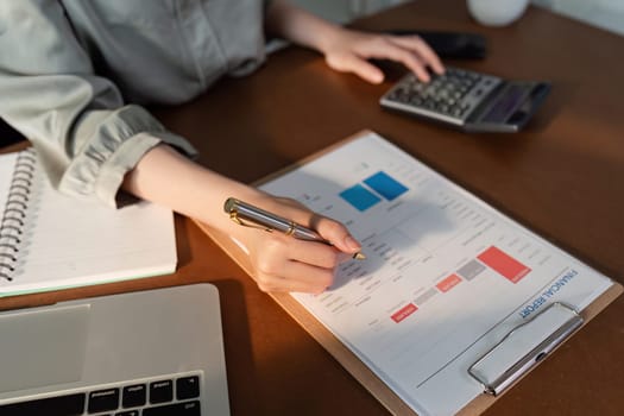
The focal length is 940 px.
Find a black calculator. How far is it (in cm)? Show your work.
Pixel: (468, 100)
Edges: (383, 96), (541, 102)
Size in pixels = √((541 − 383)² + (102 − 96)²) = 158 px
True size ≈ 17.9 cm
Distance from the camera = focal length × true size / size in pixels = 940 × 17.9 / 158 = 106.5 cm
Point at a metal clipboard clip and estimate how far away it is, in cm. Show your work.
Pixel: (524, 347)
Edges: (479, 382), (574, 309)
Size in pixels = √((574 − 479)² + (382 − 309)²) = 120 px
True size ≈ 10.2 cm
Distance from the camera = focal length × true size / size in pixels = 940 × 10.2 / 120 = 79.9 cm
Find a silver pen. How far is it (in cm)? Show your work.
Pixel: (271, 222)
Edges: (224, 205), (365, 256)
Size in pixels = √((365 − 224)² + (256 − 205)²) = 150 px
True size ≈ 13.2 cm
Distance from the camera = focal length × true size / size in pixels = 940 × 13.2 / 150 = 82.7 cm
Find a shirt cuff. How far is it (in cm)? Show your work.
Pixel: (117, 155)
Edges: (63, 193), (159, 123)
Size in pixels = √((159 − 63)² + (193 − 123)²) = 119 px
True size ≈ 12.1 cm
Distance from the camera = focal length × true size / size in pixels = 940 × 12.1 / 119 = 95.6 cm
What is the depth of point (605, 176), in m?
0.97
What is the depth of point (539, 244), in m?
0.89
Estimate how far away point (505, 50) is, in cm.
117.9
